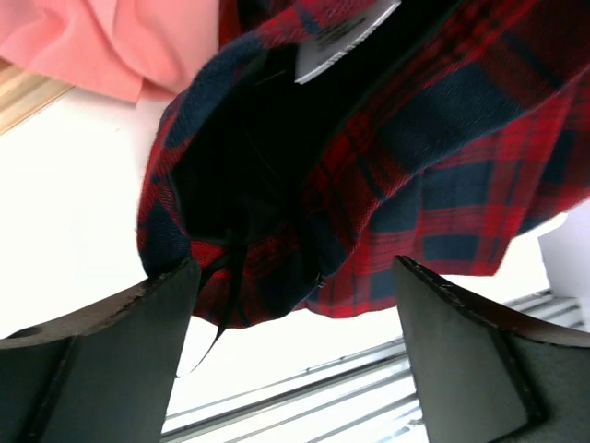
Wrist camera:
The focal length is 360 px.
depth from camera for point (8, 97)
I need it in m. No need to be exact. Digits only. 0.28
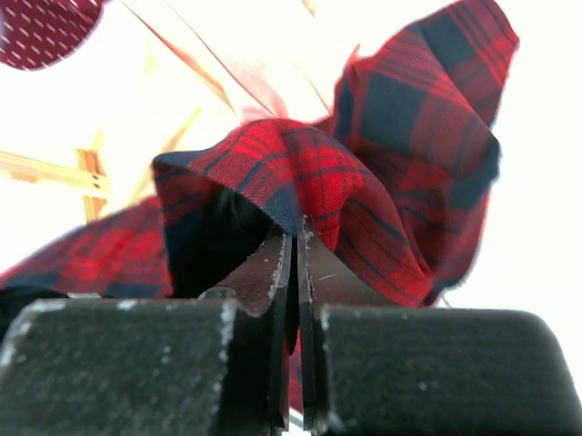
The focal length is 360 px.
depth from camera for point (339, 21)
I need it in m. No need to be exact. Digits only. 0.45
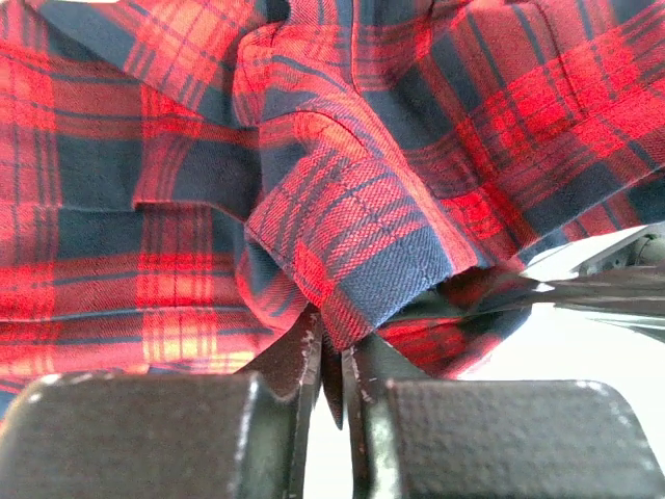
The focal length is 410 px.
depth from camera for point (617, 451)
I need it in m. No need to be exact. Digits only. 0.03
